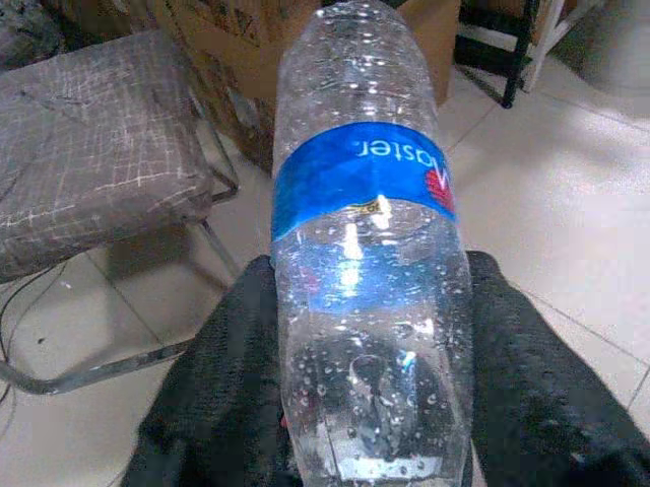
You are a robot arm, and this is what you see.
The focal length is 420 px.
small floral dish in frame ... False
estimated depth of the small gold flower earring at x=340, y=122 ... No small gold flower earring in view
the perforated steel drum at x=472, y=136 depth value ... No perforated steel drum in this image
